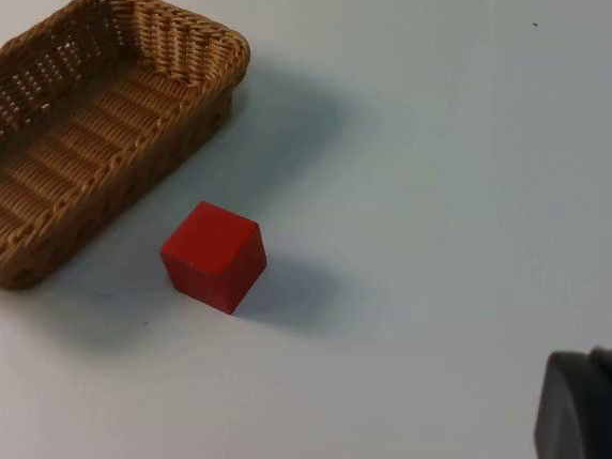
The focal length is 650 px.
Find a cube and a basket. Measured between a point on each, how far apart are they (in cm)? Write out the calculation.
Cube: at (215, 256), depth ≈ 43.6 cm
Basket: at (140, 0), depth ≈ 60.8 cm
Offset across the image ≈ 24.9 cm
Depth offset = 60.8 - 43.6 = 17.2 cm
Distance = sqrt(offset across the image^2 + depth offset^2) = sqrt(24.9^2 + 17.2^2) = 30.3 cm
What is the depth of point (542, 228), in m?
0.51
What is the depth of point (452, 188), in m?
0.54
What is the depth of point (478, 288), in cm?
47.6
